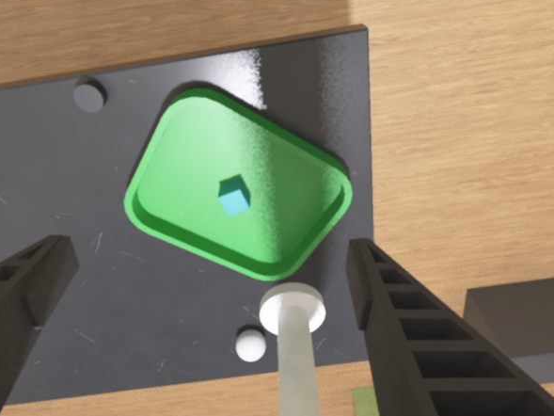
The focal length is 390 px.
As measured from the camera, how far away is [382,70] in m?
1.015

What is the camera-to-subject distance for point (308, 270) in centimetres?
52.6

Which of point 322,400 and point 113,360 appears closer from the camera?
point 113,360

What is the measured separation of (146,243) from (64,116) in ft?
0.567

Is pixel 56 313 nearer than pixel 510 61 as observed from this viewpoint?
Yes

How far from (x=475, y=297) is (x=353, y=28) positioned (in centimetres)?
132.7

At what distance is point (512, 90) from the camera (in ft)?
3.456

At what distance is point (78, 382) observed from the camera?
2.123 feet

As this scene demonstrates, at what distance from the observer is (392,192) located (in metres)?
1.222

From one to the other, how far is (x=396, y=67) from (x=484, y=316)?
2.970ft

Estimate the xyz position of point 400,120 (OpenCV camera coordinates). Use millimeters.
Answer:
(343, -245, 1092)

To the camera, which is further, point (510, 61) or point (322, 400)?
point (322, 400)

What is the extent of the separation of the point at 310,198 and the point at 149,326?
31.3cm

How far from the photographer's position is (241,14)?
93.7 cm

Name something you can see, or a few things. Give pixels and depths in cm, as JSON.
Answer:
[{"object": "ball", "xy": [250, 345], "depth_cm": 55.4}, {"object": "tray", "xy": [226, 156], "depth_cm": 42.8}, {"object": "cube", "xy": [234, 197], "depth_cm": 42.5}, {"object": "cap", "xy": [90, 96], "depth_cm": 37.7}]

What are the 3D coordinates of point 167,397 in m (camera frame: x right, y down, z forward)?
(-0.490, 0.852, 1.793)

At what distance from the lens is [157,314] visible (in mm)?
565

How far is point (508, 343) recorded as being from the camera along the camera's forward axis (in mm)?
1254
